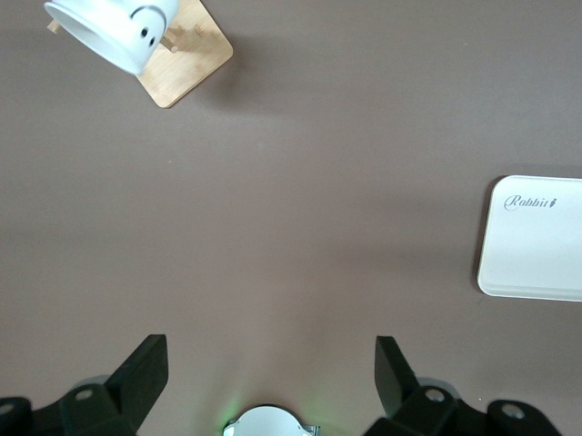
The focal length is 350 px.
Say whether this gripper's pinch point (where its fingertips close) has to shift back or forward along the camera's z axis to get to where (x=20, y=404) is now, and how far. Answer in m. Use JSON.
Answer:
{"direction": "back", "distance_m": 0.066}

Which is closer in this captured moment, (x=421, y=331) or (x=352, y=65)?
(x=352, y=65)

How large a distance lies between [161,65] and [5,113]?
307 mm

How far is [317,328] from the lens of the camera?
26.78 inches

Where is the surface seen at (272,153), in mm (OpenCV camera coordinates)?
(-38, -119, 618)

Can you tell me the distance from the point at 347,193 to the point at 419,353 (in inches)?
13.63

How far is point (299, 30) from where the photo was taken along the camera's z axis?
57.5 centimetres

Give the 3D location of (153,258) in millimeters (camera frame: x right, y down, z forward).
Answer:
(-267, 70, 668)

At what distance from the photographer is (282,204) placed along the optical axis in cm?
63.5

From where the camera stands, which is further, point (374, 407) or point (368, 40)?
point (374, 407)

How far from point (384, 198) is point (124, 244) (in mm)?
491

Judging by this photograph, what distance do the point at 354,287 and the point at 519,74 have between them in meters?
0.455

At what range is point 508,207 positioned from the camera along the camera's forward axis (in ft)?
2.003

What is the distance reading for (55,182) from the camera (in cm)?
64.9

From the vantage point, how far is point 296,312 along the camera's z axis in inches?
26.62

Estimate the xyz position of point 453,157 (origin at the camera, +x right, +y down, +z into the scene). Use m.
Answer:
(0.274, -0.111, 0.603)

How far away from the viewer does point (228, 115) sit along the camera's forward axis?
0.609 meters

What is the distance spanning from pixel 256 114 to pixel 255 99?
2.6 centimetres

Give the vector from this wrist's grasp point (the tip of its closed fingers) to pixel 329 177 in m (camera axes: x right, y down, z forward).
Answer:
(0.073, -0.140, 0.457)

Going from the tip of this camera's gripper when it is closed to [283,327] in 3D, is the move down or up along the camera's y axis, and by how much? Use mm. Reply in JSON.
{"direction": "down", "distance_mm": 143}

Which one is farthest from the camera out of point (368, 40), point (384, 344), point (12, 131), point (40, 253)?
point (40, 253)

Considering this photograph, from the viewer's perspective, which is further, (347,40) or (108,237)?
(108,237)

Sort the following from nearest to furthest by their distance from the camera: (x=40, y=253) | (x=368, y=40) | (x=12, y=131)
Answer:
1. (x=368, y=40)
2. (x=12, y=131)
3. (x=40, y=253)

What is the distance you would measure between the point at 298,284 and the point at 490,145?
41.5cm

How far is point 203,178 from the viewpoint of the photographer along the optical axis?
633 mm

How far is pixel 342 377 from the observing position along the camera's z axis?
699 mm

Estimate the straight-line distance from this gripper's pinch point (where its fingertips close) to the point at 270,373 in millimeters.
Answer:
595
